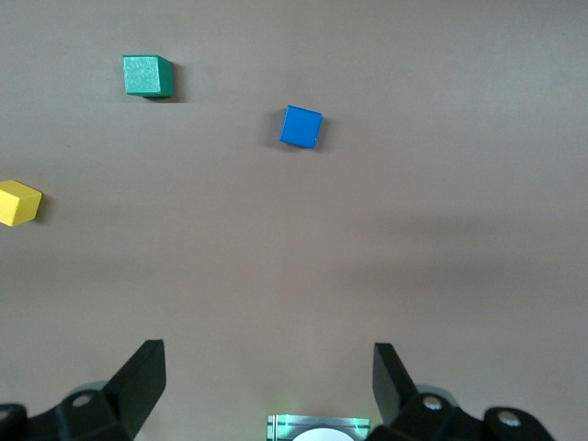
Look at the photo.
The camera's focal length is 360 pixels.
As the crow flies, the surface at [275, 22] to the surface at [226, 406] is 0.666 metres.
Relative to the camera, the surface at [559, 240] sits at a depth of 0.582 metres.
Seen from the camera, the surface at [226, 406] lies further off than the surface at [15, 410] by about 0.563 metres.
